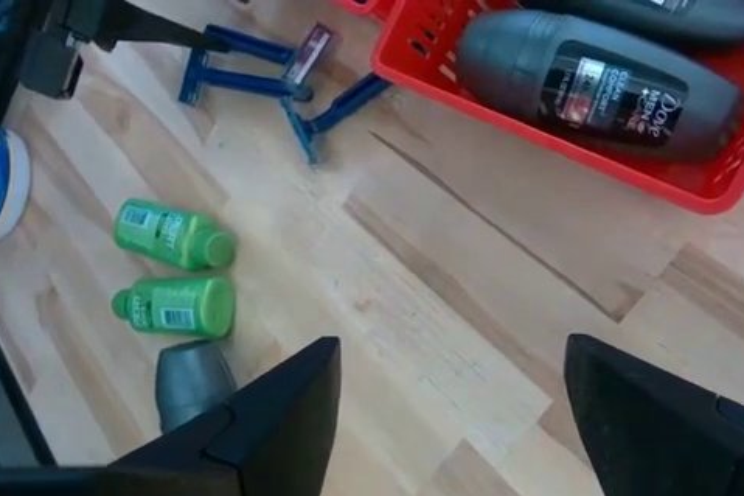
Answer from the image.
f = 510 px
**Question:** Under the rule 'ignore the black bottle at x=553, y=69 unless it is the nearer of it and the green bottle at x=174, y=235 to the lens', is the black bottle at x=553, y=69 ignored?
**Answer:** no

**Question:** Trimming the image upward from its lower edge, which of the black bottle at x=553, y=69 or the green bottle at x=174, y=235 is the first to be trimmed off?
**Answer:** the green bottle

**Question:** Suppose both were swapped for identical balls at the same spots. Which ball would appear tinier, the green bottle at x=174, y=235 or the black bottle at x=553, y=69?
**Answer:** the green bottle

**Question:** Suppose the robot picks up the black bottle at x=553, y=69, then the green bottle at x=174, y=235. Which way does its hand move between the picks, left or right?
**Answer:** left

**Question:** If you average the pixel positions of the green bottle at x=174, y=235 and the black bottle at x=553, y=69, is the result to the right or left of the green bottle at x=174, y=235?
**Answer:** right

